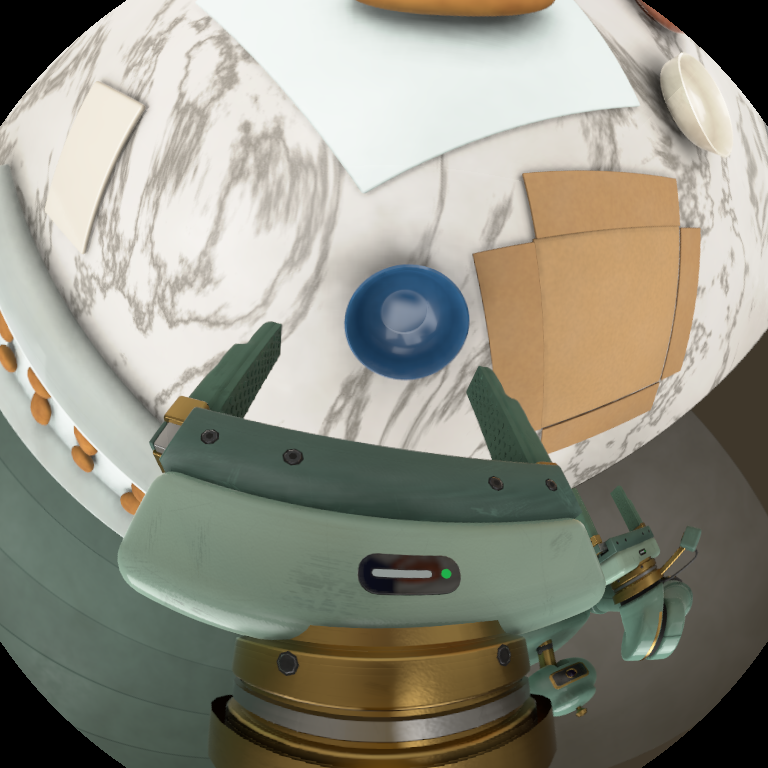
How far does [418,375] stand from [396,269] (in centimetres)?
7.5

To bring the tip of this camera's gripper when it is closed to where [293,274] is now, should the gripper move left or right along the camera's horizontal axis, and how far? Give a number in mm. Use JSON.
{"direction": "left", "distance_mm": 64}

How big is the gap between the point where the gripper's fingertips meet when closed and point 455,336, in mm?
63

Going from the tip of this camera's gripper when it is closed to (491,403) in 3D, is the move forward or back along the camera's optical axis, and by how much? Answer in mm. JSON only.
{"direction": "back", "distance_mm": 21}

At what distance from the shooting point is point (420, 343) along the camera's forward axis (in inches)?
8.10

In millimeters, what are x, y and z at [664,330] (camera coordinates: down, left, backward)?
(-61, -321, -198)

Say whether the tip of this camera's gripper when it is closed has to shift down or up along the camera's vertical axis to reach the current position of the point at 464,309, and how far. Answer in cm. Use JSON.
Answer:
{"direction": "up", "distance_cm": 3.3}

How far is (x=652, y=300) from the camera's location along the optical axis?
0.594 feet

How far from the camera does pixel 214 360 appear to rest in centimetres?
22.3

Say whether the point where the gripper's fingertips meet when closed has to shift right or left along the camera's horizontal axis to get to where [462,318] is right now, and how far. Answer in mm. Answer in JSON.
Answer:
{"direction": "right", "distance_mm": 53}

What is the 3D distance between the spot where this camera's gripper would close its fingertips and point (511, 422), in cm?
7.6

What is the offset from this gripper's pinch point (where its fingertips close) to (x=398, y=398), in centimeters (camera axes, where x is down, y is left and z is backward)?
(2.7, -1.5, -9.7)

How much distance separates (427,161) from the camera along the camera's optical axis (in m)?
0.141

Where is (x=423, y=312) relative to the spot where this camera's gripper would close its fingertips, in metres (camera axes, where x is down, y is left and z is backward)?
(-0.038, -0.031, -0.044)

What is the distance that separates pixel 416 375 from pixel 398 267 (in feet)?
0.249

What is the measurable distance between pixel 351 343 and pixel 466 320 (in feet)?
0.247

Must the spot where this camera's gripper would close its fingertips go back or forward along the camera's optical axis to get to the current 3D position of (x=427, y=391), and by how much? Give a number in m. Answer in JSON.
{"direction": "forward", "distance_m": 0.093}

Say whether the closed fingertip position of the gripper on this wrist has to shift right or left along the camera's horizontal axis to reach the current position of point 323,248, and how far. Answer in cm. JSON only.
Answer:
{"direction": "left", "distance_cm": 4.0}

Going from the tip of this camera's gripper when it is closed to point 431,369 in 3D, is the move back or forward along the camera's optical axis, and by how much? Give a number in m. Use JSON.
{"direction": "forward", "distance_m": 0.039}

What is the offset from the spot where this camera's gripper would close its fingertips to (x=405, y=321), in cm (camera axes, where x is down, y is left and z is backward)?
(-3.2, -1.8, -4.8)
